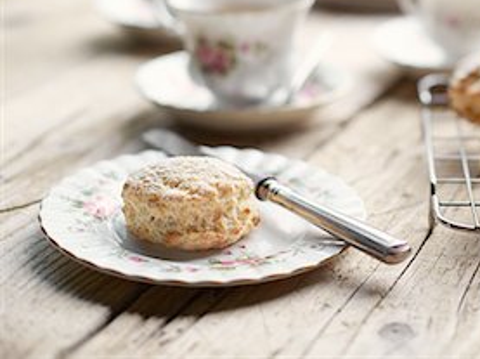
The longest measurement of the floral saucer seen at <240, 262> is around 16 cm.
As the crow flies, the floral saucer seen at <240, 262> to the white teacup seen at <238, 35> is 26 cm.
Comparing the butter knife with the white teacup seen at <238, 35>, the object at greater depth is the white teacup.
